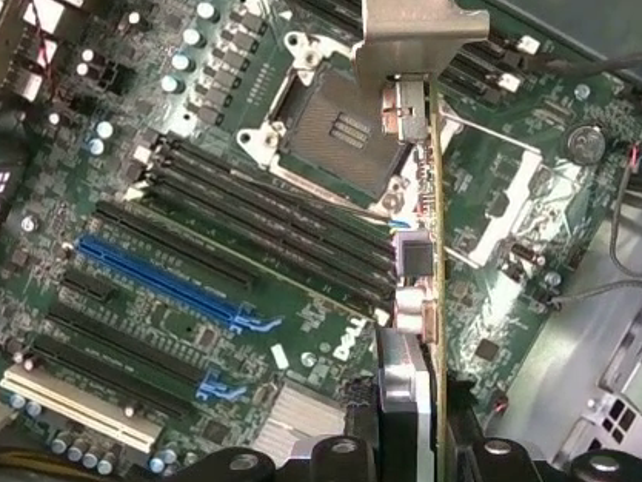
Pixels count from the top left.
- the spot at <77, 99> z distance from camera: 30.4 cm.
- the spot at <217, 134> z distance from camera: 31.9 cm.
- depth reading for the spot at <174, 416>: 33.9 cm.
- range to the spot at <456, 222>: 32.0 cm.
- camera depth of the spot at <80, 68>: 30.5 cm.
- distance camera to the spot at <314, 20>: 30.7 cm.
